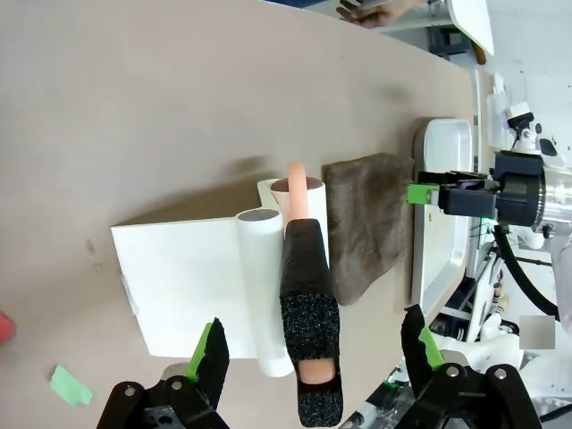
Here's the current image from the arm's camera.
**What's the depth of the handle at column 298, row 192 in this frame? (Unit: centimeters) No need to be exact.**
Looks like 21 centimeters.

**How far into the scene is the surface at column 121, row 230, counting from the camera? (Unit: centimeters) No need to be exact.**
19 centimeters or so.

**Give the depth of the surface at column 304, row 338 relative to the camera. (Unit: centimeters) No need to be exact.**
Close to 12 centimeters.

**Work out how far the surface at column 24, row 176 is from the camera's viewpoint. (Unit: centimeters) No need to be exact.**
Maybe 14 centimeters.

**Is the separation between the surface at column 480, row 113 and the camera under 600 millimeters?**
no

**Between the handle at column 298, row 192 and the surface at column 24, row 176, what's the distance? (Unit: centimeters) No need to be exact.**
About 18 centimeters, straight-line.

